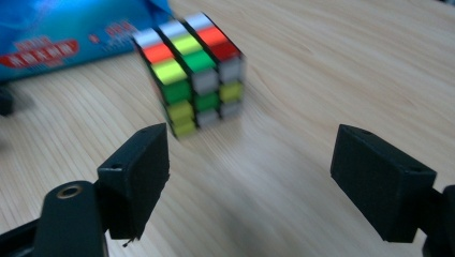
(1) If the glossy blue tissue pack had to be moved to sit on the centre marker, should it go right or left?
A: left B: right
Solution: B
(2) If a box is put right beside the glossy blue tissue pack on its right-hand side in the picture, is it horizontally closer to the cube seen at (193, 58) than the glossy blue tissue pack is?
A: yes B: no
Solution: A
